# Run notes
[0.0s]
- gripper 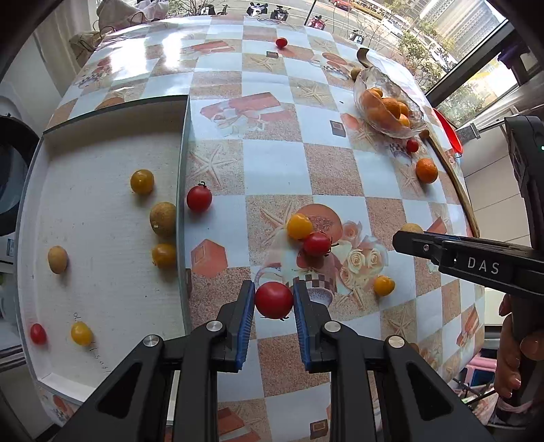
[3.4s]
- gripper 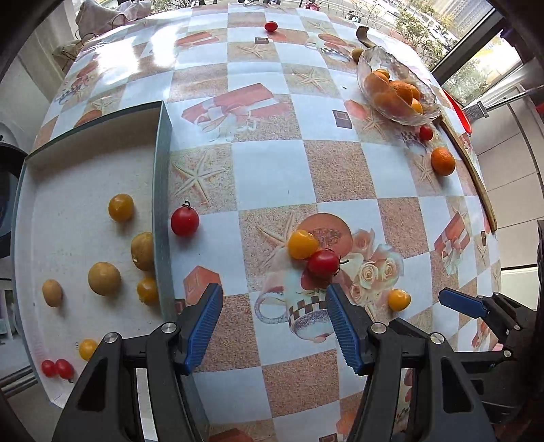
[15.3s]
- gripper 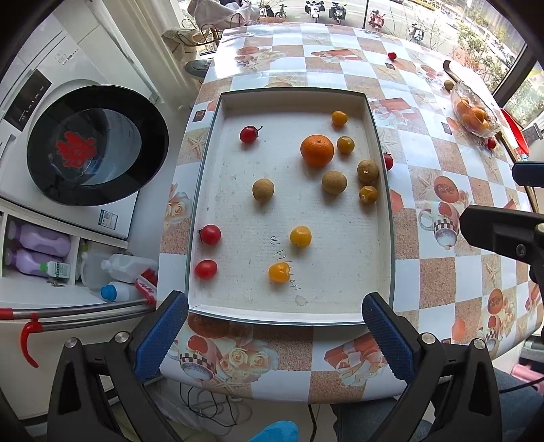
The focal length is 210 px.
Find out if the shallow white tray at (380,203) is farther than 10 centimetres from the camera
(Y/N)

Y

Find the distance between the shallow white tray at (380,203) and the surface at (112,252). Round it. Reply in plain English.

Roughly 104 centimetres.

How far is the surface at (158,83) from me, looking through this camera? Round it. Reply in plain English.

Roughly 77 centimetres from the viewpoint.

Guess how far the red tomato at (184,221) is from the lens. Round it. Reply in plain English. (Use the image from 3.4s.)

Roughly 14 centimetres from the viewpoint.

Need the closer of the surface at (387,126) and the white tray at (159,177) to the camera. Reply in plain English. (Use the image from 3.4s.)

It's the white tray at (159,177).

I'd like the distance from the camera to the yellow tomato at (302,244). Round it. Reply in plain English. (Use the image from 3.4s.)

The camera is 15 centimetres from the yellow tomato at (302,244).

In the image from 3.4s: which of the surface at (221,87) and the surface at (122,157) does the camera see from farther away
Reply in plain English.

The surface at (221,87) is farther.

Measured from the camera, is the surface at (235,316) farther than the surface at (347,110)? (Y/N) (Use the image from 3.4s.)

N

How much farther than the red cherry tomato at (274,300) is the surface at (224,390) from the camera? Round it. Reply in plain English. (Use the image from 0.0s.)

Something like 3 centimetres.

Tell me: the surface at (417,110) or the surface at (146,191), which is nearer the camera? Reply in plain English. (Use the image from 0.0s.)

The surface at (146,191), I think.

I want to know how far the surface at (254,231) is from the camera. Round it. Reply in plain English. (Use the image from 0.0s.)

I'd say 18 centimetres.

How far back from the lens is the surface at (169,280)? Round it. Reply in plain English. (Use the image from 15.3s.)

It's roughly 24 centimetres from the lens.

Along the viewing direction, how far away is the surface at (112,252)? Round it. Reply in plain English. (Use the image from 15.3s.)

Close to 76 centimetres.

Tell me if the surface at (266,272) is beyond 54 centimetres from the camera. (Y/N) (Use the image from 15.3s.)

N

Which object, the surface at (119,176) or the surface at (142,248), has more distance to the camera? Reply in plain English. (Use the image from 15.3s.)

It would be the surface at (142,248).

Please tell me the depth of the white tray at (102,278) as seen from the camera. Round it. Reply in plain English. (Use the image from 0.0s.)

The depth is 14 centimetres.

